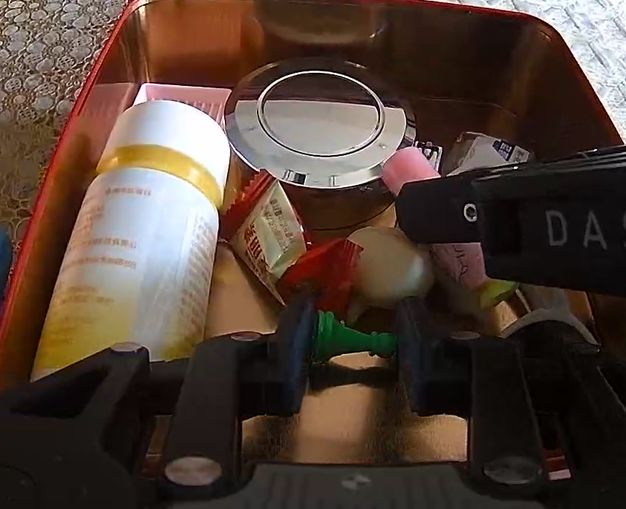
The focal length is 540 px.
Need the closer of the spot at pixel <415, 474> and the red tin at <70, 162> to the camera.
The spot at pixel <415, 474>.
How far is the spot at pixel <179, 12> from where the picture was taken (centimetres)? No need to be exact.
20 centimetres.
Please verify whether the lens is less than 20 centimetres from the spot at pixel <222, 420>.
Yes.
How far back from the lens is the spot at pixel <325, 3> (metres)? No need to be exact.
0.20 metres.
